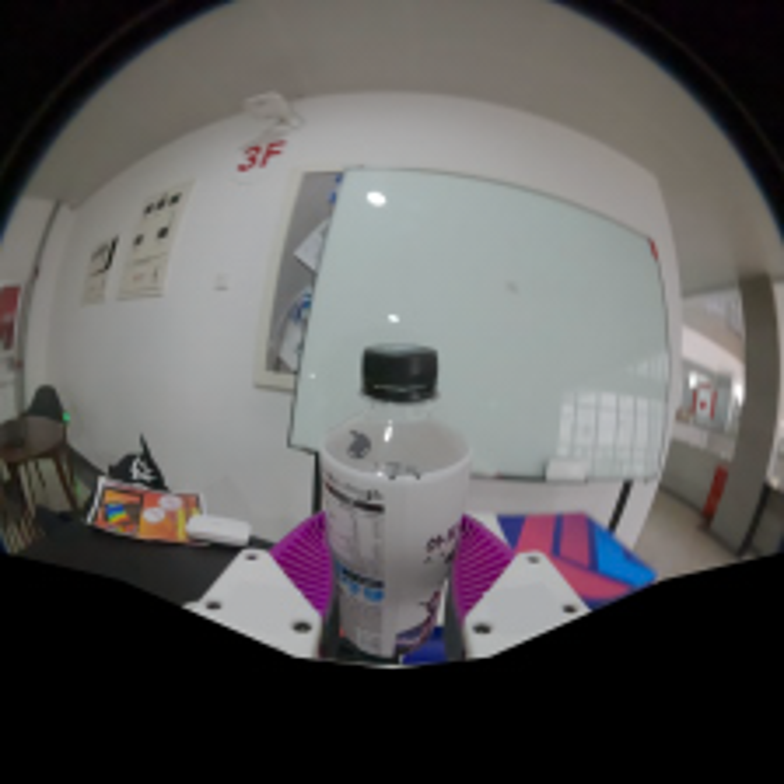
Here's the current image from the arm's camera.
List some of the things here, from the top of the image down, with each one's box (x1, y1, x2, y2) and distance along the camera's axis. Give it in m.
- glass whiteboard: [290, 168, 668, 480], 0.755 m
- bulletin board: [256, 168, 343, 392], 1.173 m
- white whiteboard eraser: [546, 458, 588, 483], 0.712 m
- white plastic object: [186, 514, 252, 546], 0.450 m

